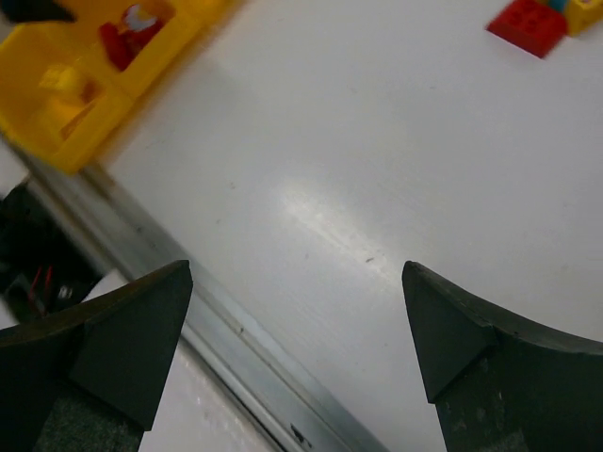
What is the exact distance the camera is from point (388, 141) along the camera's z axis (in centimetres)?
35.0

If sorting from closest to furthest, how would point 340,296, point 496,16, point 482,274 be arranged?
point 482,274 → point 340,296 → point 496,16

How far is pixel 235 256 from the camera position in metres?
0.362

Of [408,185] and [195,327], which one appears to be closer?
[408,185]

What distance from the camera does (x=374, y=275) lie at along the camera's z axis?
32.0cm

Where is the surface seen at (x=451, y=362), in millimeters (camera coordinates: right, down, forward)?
(38, 37, 98)

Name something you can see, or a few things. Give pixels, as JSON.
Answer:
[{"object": "tray", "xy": [85, 104]}]

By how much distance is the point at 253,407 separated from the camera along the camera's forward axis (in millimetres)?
322

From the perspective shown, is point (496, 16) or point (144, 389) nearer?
point (144, 389)

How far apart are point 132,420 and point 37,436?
34 mm

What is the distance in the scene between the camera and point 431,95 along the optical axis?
0.350 meters

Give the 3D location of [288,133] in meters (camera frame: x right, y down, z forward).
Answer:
(-0.022, -0.093, 0.383)

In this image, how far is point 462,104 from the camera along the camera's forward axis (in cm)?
33.9

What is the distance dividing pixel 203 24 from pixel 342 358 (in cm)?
40.9

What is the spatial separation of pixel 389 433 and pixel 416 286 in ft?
0.686

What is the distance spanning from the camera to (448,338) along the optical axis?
0.326 feet

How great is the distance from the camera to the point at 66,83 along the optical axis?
1.488ft
